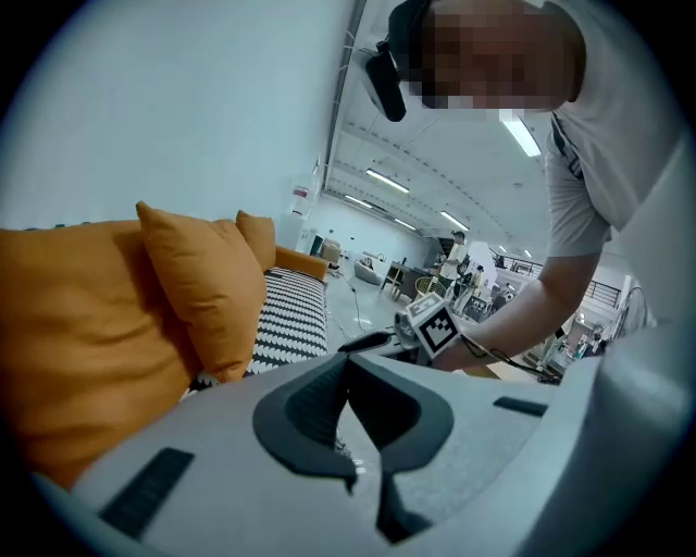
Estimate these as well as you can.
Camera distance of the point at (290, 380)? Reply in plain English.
The estimated depth of the point at (290, 380) from the camera is 7 cm.
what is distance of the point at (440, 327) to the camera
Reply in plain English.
The range from the camera to the point at (440, 327) is 21 cm.
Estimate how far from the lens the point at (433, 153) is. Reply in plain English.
The image puts the point at (433, 153) at a depth of 222 cm.
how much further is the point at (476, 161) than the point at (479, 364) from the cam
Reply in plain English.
The range offset of the point at (476, 161) beyond the point at (479, 364) is 161 cm.
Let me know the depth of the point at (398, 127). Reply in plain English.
The depth of the point at (398, 127) is 196 cm.
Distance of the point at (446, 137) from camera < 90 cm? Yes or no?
no
